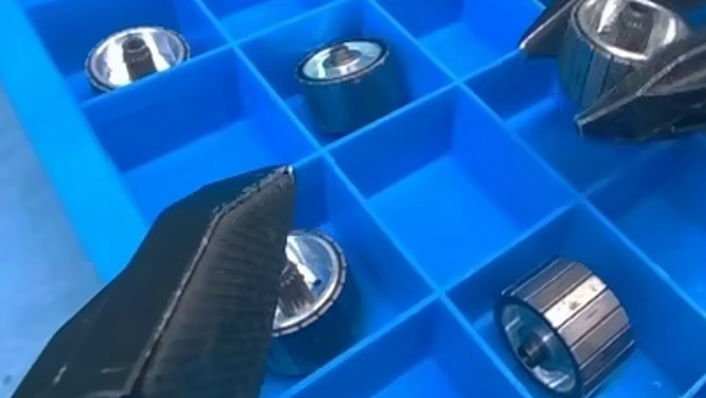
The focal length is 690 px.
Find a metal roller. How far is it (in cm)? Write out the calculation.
Pixel: (566, 328)
Opposite edges: (524, 280), (607, 374)
Size in the image = √((607 − 524)² + (374 − 280)²) = 125 px
Physical size ≈ 3.2 cm
Depth = focal length × physical size ÷ size in the image = 690 × 3.2 ÷ 125 = 17.7 cm
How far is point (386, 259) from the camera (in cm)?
19.1
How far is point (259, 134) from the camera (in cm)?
24.0
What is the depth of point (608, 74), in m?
0.190
